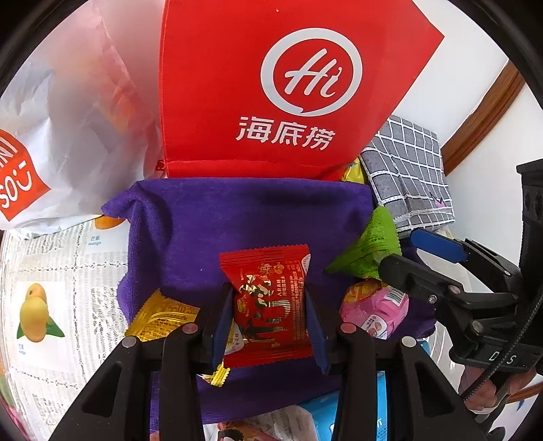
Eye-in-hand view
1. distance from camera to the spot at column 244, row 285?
11.0 cm
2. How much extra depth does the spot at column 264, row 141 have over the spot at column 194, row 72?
7.8 cm
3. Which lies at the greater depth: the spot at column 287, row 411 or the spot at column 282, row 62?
the spot at column 287, row 411
